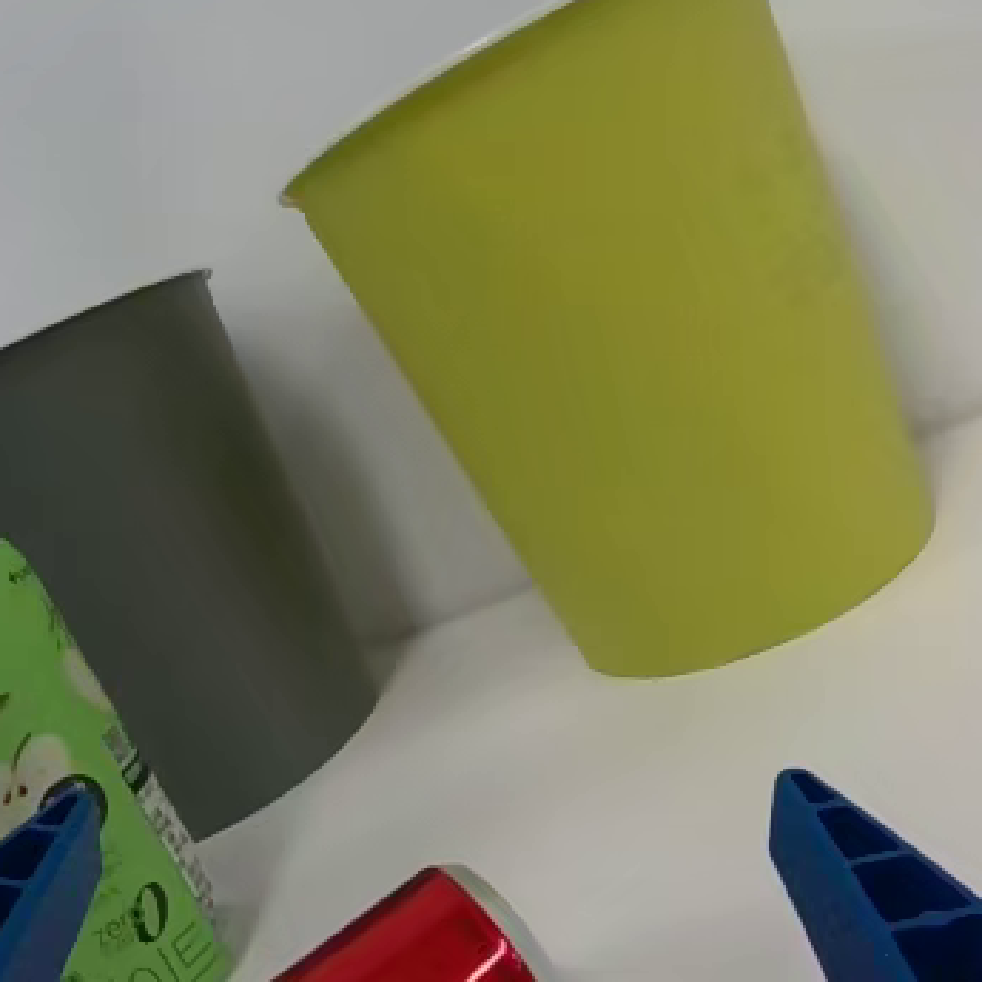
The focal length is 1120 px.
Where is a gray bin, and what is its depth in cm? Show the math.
Location: (140, 465)
Edges: (6, 351), (230, 825)
Size in the image = √((230 − 6)² + (825 − 351)²) = 524 px
Actual size ≈ 22.6 cm
Distance = focal length × actual size / size in the image = 1120 × 22.6 / 524 = 48.3 cm
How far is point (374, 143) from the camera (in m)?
0.367
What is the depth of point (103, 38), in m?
0.585
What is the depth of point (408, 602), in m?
0.645
